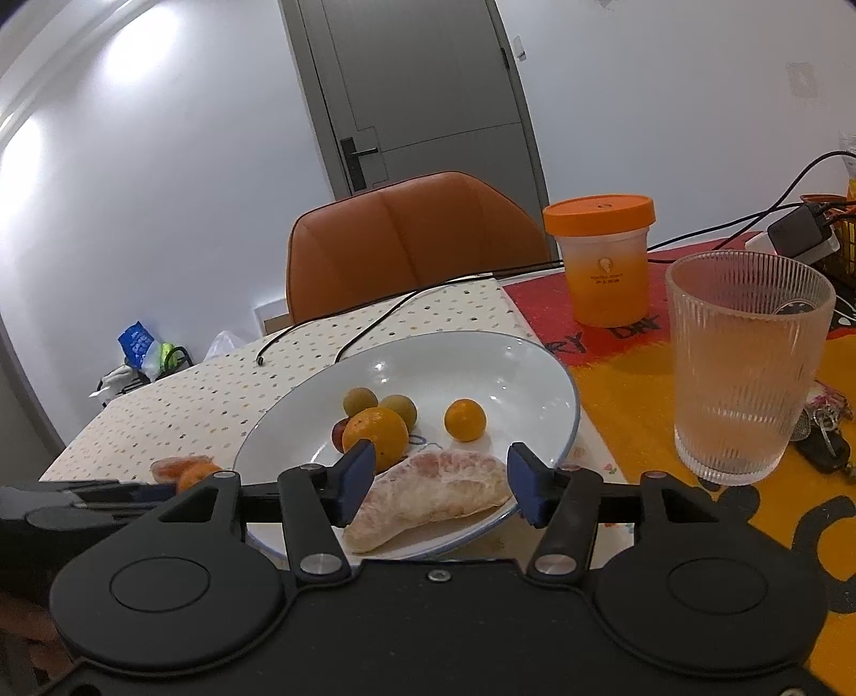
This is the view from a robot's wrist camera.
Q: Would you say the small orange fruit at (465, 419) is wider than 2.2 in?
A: nope
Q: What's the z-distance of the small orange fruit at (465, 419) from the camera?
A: 9.0 in
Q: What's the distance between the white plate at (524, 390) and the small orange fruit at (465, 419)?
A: 1.7 in
